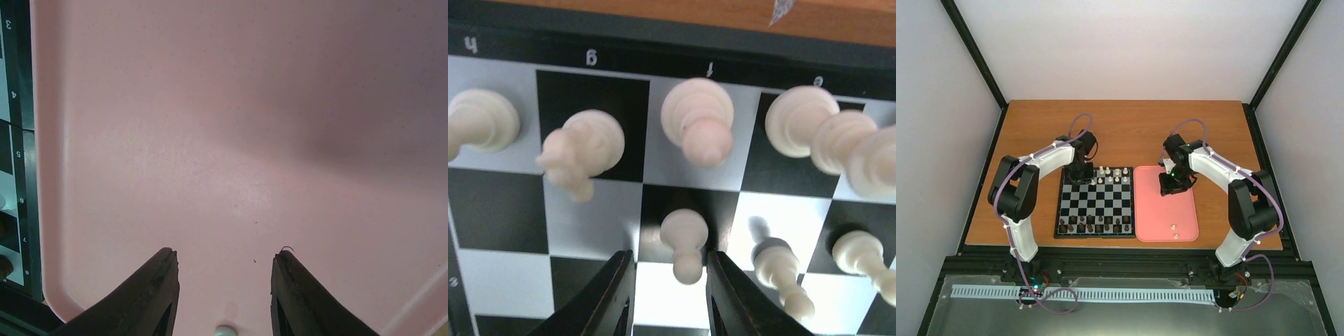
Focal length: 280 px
wrist-cam end effector alignment to the pink tray @ (x=245, y=140): Right by 0.8 centimeters, up by 2.8 centimeters.
remaining end effector advance to the pink tray @ (x=245, y=140): 5.0 centimeters.
